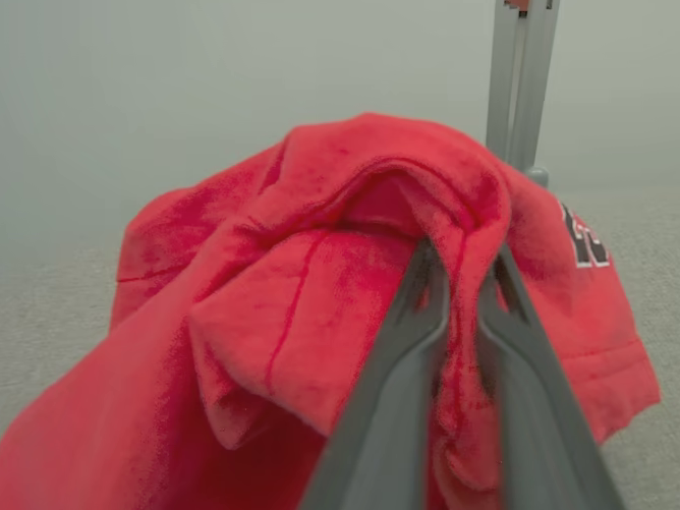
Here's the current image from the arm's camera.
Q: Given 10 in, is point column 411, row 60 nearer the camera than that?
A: No
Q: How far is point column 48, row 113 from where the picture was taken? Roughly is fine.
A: 26 in
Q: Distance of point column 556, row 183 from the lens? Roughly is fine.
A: 28 in
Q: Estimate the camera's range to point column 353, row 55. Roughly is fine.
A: 24 in
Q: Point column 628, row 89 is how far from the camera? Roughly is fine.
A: 24 in
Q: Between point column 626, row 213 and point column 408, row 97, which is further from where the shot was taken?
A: Point column 408, row 97
